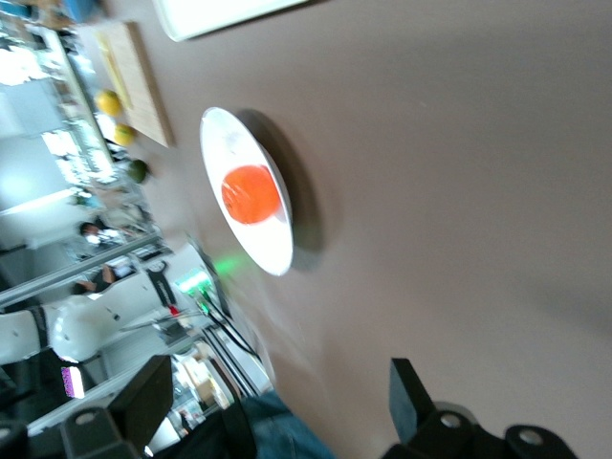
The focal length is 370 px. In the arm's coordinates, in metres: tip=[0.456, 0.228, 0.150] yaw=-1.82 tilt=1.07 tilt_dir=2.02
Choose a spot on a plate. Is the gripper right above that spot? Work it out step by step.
Plate: pixel (273, 247)
Spot straight below the gripper: (484, 230)
Offset right in the image ≈ -0.235 m
Offset up in the image ≈ -0.180 m
Image right, in the arm's axes = (cos(yaw), sin(yaw)) = (cos(-1.82), sin(-1.82)) = (-0.247, -0.969)
Image up, in the arm's axes = (-sin(yaw), cos(yaw)) = (0.969, -0.247)
Move = offset right × image right + offset up × image up = -0.235 × (-0.247, -0.969) + (-0.180) × (0.969, -0.247) = (-0.116, 0.272) m
Target = tip + move = (0.456, 0.228) + (-0.116, 0.272) = (0.340, 0.500) m
Length of the move = √((-0.116)² + 0.272²) = 0.296 m
Lined up (within 0.02 m)? 0.296 ≥ 0.02, so no
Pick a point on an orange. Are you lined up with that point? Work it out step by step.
Orange: pixel (251, 194)
Spot straight below the gripper: (484, 230)
Offset right in the image ≈ -0.233 m
Offset up in the image ≈ -0.086 m (as if seen from straight overhead; perspective puts the point's pixel above the landing spot)
Image right, in the arm's axes = (cos(yaw), sin(yaw)) = (cos(-1.82), sin(-1.82)) = (-0.247, -0.969)
Image up, in the arm's axes = (-sin(yaw), cos(yaw)) = (0.969, -0.247)
Move = offset right × image right + offset up × image up = -0.233 × (-0.247, -0.969) + (-0.086) × (0.969, -0.247) = (-0.026, 0.247) m
Target = tip + move = (0.456, 0.228) + (-0.026, 0.247) = (0.430, 0.475) m
Length of the move = √((-0.026)² + 0.247²) = 0.248 m
Lined up (within 0.02 m)? 0.248 ≥ 0.02, so no
